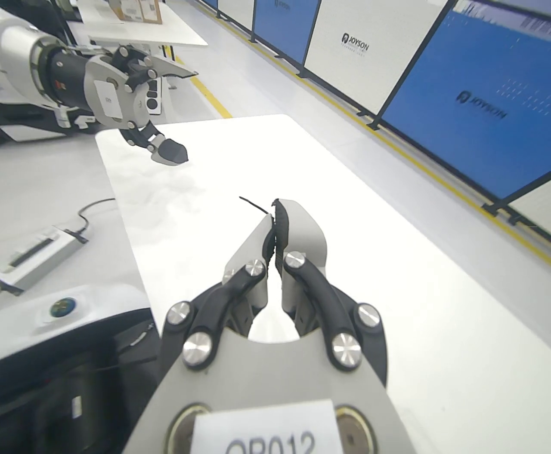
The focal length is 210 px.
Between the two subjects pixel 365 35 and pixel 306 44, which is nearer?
pixel 365 35

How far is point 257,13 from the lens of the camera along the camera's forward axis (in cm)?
285.5

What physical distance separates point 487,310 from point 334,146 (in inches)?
67.15

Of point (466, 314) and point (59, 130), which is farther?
point (59, 130)

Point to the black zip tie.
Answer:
(254, 205)

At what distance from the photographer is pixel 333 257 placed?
0.40 m

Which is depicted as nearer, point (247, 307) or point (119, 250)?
point (247, 307)

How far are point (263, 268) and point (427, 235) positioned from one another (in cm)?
175.6

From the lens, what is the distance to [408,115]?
196.5 centimetres

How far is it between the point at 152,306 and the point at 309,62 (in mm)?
3228

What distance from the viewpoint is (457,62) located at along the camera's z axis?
5.158 ft

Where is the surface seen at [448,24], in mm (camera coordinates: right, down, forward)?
(1332, -1520, 1535)

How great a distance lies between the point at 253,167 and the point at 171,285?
0.33 m

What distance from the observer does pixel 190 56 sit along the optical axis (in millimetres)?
2375

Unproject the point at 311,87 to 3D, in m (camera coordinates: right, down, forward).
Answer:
(0.420, -1.681, 2.523)

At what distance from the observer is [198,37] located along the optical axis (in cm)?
118.4

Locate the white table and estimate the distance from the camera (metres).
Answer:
[366, 241], 0.438 metres

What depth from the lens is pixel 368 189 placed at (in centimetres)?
55.6

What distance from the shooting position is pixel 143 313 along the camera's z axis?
560 mm
